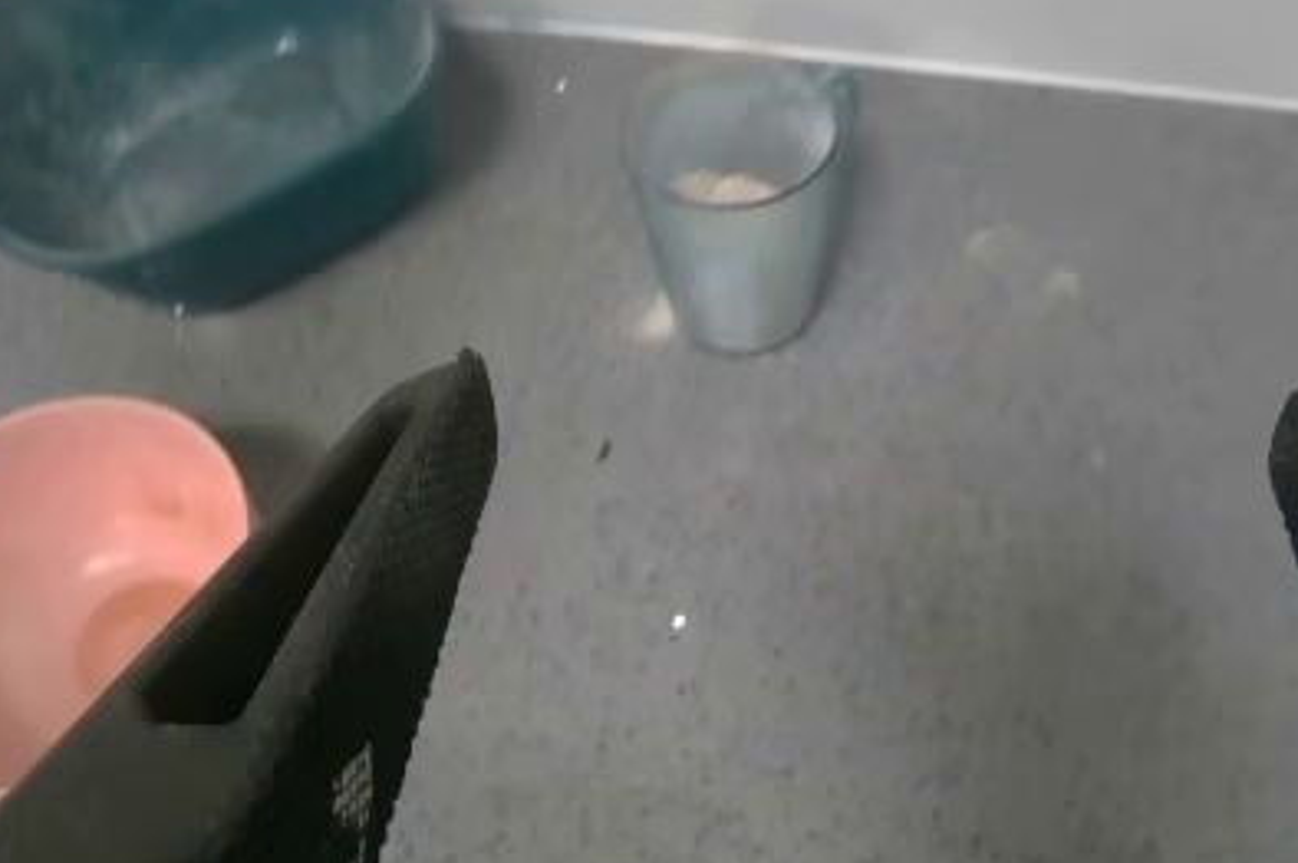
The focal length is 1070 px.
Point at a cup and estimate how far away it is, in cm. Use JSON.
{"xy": [739, 126], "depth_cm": 43.9}
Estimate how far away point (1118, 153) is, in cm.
54.0
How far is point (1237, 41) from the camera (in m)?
0.530
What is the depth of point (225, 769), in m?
0.071
